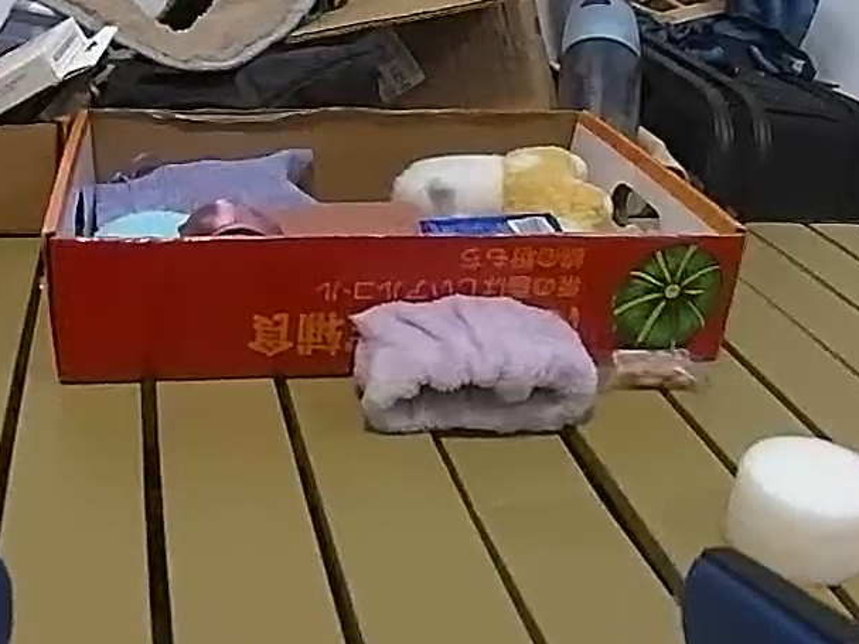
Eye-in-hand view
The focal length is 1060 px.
By my estimate, the fluffy lilac cloth @ (494, 367) is forty-three centimetres from the camera.
Width-wise, the fluffy lilac cloth @ (494, 367) comes in at six centimetres.
Judging from the image, the fluffy lilac cloth @ (494, 367) is about ten centimetres long.
